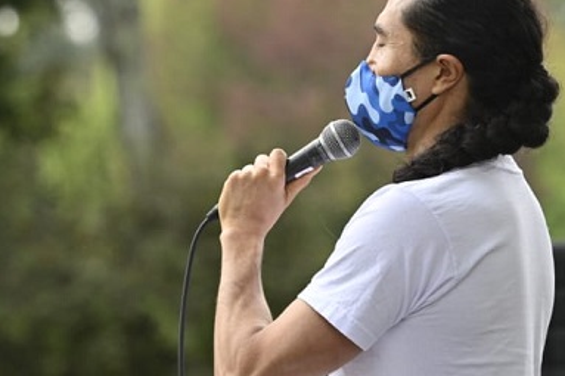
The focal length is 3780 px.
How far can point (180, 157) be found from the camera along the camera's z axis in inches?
1013

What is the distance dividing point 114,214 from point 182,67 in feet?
134

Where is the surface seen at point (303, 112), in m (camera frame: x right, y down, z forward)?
(0.31, -1.12, 56.11)

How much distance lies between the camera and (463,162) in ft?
17.7

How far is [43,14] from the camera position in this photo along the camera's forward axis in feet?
88.1

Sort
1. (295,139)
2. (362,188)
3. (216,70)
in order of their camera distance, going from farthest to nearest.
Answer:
(216,70) > (295,139) > (362,188)

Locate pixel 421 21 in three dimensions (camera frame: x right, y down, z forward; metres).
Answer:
(0.20, -0.25, 5.56)

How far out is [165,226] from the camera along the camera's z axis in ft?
80.6

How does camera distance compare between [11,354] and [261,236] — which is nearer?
[261,236]

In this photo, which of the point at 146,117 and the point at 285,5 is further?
the point at 285,5

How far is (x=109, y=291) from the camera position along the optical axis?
23.8 meters

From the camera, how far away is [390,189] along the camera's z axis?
5282mm

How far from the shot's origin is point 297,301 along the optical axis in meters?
5.34

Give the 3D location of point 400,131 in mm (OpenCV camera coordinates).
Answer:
(176, -83, 5623)

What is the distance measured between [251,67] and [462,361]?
57151 millimetres

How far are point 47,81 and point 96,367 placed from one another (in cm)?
483

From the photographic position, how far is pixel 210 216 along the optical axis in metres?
5.66

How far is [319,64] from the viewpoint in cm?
5763

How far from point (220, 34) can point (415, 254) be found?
194 feet

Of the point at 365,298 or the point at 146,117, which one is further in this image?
the point at 146,117

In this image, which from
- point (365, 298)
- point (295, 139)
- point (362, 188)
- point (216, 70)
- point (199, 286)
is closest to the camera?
point (365, 298)

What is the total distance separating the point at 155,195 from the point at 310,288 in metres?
19.5

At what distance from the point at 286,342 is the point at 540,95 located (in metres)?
0.61
